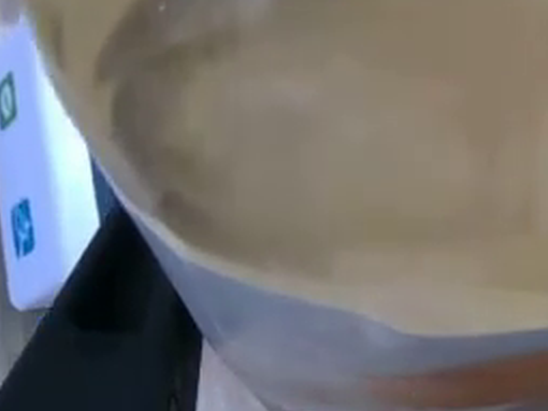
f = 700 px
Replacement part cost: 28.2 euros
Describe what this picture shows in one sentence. A blurry close-up of a large, curved-edged object with a tan surface and a greyish side fills most of the view, with a white item bearing small square symbols and a dark object at the left.
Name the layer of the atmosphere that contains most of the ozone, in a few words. The stratosphere
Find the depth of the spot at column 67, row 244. approx. 23.4 centimetres
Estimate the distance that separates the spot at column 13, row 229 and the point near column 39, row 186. approx. 2.8 centimetres
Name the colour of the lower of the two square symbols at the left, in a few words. Blue
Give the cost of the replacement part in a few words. 28.2 euros
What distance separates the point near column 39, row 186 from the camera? approx. 24.3 centimetres
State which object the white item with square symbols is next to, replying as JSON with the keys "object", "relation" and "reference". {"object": "white item with square symbols", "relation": "next to", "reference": "black object"}
